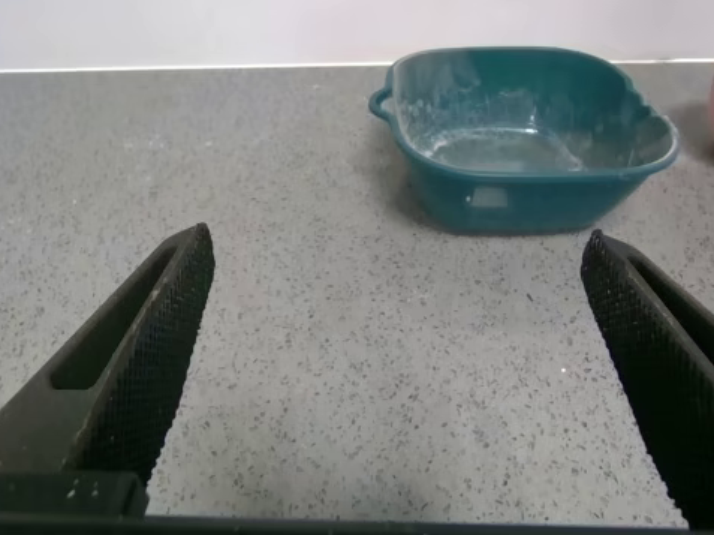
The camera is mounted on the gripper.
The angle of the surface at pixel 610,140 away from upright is 15°.
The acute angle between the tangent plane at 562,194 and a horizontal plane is 75°.
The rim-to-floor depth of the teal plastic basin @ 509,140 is 7.2 centimetres.
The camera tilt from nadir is 44°.
